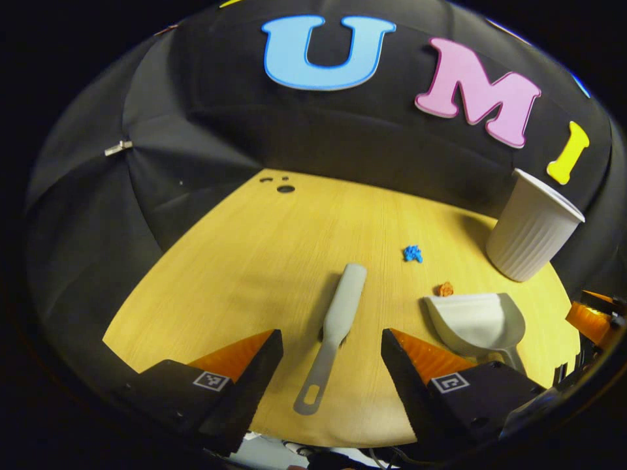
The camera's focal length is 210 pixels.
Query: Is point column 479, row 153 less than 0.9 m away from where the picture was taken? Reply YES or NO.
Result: YES
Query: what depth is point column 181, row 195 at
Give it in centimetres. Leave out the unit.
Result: 63.3
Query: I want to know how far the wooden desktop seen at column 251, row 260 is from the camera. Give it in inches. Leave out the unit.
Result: 14.3
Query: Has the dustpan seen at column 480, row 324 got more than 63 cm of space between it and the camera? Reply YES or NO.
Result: NO
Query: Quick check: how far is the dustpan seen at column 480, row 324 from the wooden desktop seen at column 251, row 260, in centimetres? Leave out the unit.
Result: 44.0
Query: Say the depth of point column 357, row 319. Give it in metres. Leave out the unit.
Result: 0.286
